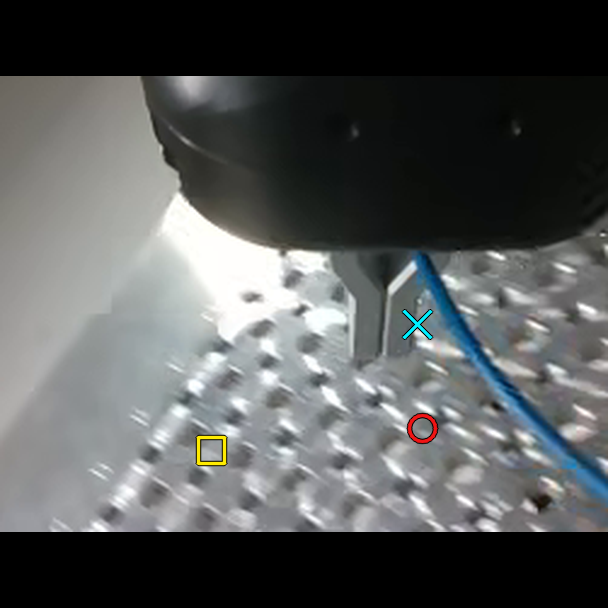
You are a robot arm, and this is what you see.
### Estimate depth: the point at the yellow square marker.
0.215 m

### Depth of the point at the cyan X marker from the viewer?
0.213 m

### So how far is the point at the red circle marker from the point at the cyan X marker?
0.034 m

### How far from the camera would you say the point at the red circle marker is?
0.193 m

